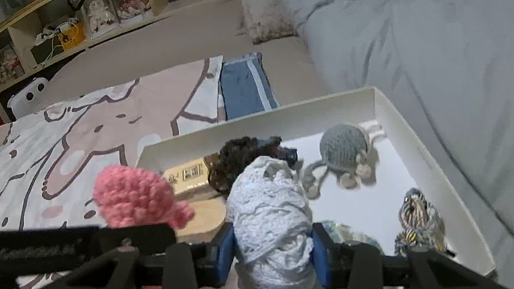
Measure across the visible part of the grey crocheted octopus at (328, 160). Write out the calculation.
True size ≈ 7.2 cm
Edges: (306, 167), (370, 149)
Size in the image = √((370 − 306)² + (167 − 149)²) = 66 px
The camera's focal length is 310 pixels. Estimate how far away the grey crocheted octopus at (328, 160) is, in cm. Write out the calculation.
Distance = focal length × true size ÷ size in the image = 310 × 7.2 ÷ 66 = 33.8 cm
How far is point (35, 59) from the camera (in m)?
1.093
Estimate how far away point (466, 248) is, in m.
0.207
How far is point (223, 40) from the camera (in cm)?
81.5
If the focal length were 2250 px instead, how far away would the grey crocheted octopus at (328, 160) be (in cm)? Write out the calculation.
Distance = focal length × true size ÷ size in the image = 2250 × 7.2 ÷ 66 = 245.5 cm
